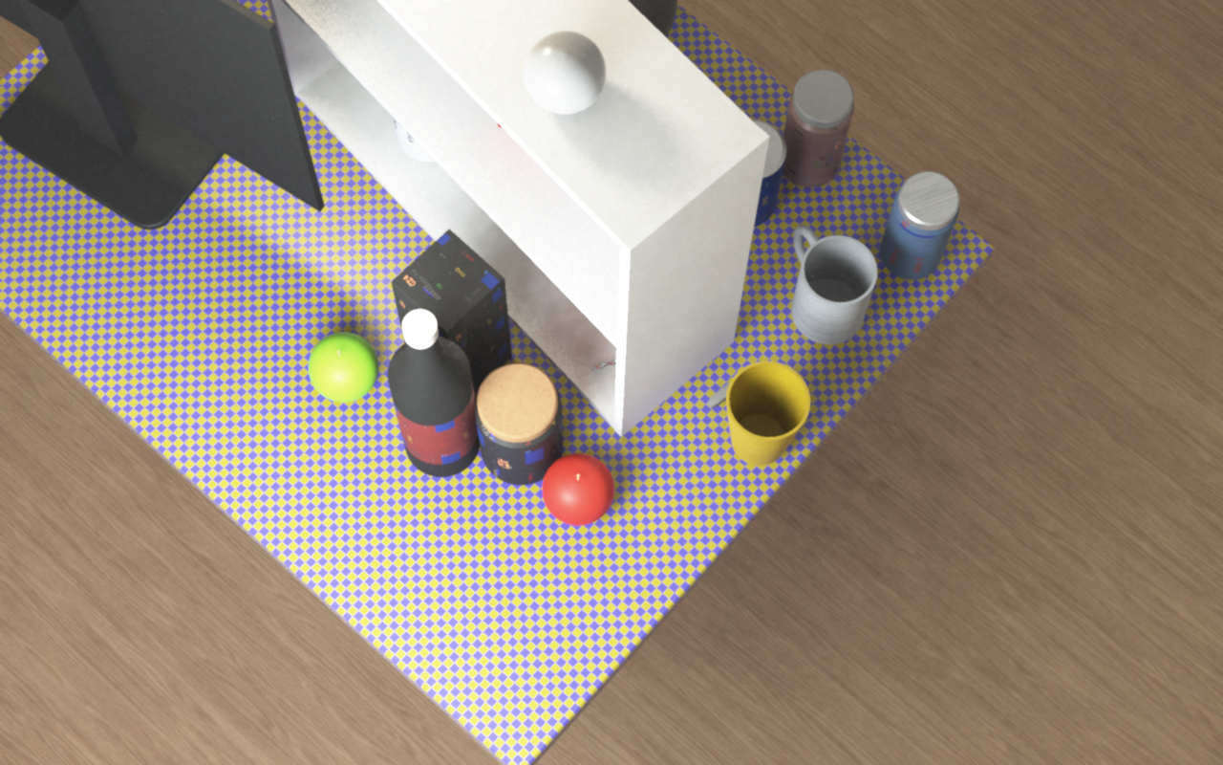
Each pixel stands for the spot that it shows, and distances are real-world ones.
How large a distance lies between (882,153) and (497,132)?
1.205 metres

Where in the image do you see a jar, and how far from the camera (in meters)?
[919, 225], 2.009 meters

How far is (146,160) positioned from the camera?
7.075 ft

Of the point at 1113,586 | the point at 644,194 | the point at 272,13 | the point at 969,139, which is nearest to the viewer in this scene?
the point at 644,194

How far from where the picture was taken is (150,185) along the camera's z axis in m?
2.146

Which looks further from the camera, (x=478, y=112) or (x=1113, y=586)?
(x=1113, y=586)

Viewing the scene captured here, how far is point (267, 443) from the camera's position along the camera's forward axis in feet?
6.747

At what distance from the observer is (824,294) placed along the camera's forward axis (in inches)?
83.33

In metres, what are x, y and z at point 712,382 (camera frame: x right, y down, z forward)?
(0.102, 0.000, 2.085)

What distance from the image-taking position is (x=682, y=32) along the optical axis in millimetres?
2230

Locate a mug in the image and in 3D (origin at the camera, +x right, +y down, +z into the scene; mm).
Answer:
(834, 281), at (229, -104, 2122)

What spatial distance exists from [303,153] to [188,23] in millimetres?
170

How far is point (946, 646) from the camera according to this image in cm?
275.5

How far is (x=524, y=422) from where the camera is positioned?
1.921 m

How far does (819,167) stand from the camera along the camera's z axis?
2.116 m

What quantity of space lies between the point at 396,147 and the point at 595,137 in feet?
1.732

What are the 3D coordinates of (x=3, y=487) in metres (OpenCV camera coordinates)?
(-0.832, 0.143, 2.820)

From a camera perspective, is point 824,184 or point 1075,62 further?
point 1075,62

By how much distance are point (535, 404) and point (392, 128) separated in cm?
41.0
